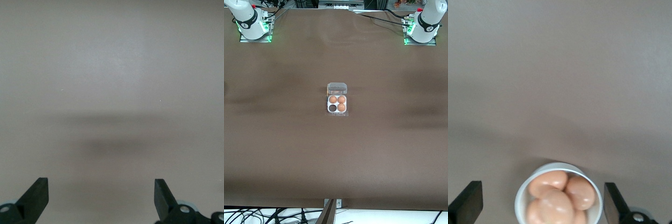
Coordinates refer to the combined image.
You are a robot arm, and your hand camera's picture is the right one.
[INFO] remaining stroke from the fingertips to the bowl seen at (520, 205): 11.9 cm
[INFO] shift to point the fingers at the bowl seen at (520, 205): Left: 4.3 cm, down: 8.7 cm
